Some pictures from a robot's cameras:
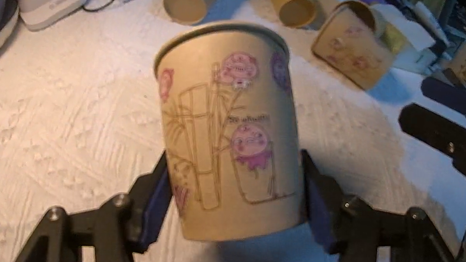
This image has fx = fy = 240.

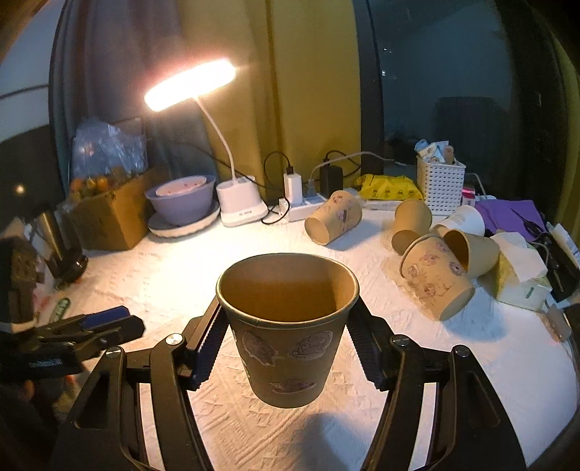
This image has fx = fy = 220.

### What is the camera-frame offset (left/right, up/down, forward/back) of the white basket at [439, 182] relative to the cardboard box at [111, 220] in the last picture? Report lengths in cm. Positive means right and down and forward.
[66.6, -7.8, 2.6]

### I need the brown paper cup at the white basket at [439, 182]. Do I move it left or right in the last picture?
right

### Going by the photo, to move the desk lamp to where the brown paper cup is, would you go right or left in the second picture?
right

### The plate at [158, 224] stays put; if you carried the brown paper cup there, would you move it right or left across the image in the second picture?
left

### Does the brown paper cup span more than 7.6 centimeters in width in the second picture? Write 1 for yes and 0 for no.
0

